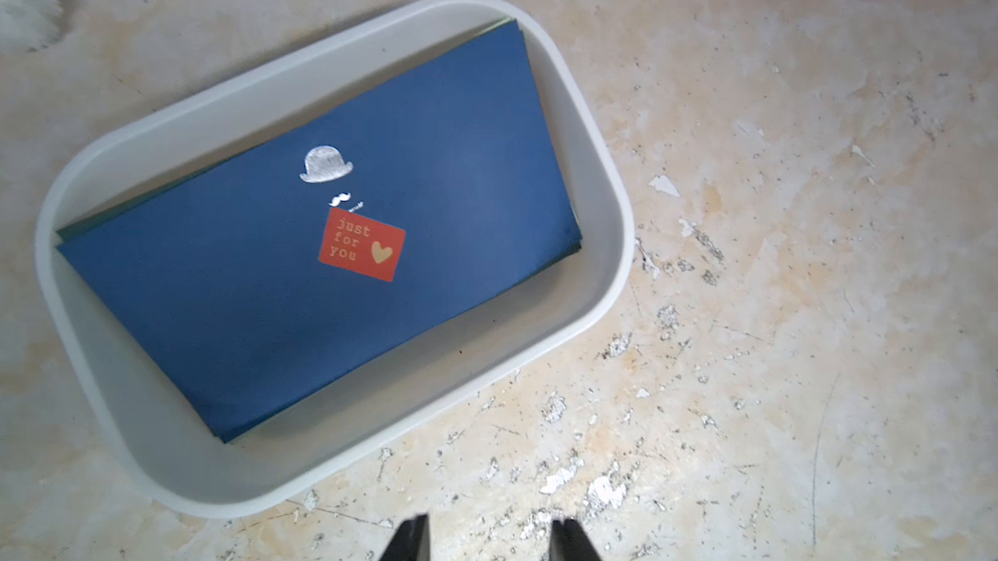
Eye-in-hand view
Query: Are your fingers closer to the little square red sticker or the shallow white plastic storage box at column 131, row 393?
Result: little square red sticker
Query: If we only count the gripper's forward direction, how far is the navy envelope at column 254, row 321 from the fingertips (cm)? Leave out the unit.
Result: 11.3
Query: I need to line up with the navy envelope. How far sideways (cm)? Leave out the unit. Count right as positive.
Result: -11.4
